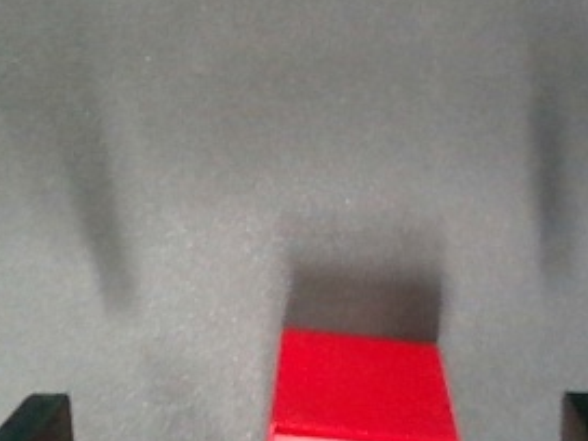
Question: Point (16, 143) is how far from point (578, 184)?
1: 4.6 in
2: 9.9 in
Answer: 1

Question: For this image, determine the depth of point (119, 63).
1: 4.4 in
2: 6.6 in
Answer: 2

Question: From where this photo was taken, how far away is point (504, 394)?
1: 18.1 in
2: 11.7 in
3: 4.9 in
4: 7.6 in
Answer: 4

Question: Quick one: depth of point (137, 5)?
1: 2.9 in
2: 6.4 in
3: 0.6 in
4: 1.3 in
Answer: 2

